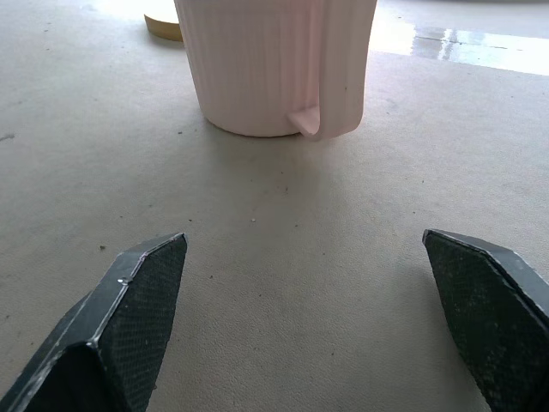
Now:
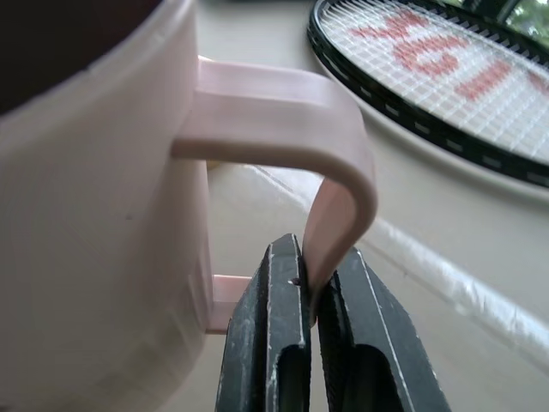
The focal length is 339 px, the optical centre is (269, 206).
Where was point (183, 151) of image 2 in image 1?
moved
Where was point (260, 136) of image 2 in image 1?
out of view
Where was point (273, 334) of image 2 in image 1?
out of view
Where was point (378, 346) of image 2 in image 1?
out of view
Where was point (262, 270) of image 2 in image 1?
on the gripper
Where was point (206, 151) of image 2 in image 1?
moved
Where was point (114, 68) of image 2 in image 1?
out of view
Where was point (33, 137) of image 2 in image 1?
out of view
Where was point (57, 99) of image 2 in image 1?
out of view
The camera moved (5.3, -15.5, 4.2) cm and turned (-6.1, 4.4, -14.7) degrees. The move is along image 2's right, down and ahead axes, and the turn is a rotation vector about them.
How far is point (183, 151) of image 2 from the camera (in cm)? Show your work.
In image 1: it moved, so can't triangulate
Depth ≈ 5.5 cm
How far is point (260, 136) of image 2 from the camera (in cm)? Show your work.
In image 1: out of view, so can't triangulate
Depth ≈ 5.4 cm
